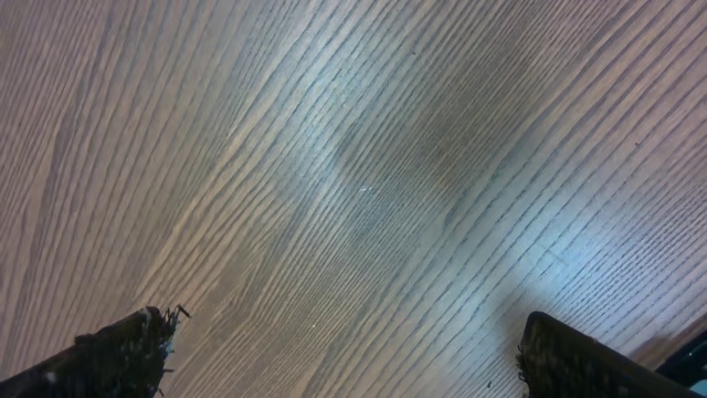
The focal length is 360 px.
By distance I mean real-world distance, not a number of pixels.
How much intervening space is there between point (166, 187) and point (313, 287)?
0.144m

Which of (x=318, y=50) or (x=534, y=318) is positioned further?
(x=318, y=50)

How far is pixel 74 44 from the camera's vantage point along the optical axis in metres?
0.268

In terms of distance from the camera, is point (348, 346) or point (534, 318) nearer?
point (534, 318)

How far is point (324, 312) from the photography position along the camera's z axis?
0.298 m

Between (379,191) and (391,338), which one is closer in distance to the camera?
(379,191)

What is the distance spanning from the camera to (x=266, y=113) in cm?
26.2

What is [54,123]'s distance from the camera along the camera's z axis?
0.940ft

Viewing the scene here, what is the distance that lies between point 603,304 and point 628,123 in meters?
0.133

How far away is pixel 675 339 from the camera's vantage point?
265mm

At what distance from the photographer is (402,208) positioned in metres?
0.267

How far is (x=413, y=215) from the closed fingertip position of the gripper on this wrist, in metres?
0.180

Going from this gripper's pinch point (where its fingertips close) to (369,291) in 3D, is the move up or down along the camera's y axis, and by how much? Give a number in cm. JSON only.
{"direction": "down", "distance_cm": 4.0}

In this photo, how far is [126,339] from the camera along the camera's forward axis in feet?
0.243

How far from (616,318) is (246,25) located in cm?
34.5

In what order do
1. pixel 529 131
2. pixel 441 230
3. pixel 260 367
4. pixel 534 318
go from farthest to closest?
pixel 260 367 → pixel 441 230 → pixel 529 131 → pixel 534 318

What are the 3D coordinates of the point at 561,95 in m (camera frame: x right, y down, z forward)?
(0.139, -0.067, 0.233)

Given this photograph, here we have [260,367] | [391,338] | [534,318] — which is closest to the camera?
[534,318]

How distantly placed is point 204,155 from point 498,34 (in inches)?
8.87

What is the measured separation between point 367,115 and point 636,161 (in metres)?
0.184

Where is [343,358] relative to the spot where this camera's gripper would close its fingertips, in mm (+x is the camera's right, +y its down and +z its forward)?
(-6, 104, 212)

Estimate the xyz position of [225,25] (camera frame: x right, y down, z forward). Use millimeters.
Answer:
(-87, -120, 250)

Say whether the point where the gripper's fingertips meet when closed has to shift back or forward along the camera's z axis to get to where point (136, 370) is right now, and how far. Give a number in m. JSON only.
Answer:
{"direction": "back", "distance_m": 0.018}

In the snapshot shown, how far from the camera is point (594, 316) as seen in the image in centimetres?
26.8

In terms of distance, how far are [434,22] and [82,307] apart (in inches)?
15.20

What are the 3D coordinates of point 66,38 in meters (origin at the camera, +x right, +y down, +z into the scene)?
(-0.214, -0.120, 0.267)

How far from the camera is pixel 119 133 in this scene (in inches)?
11.07
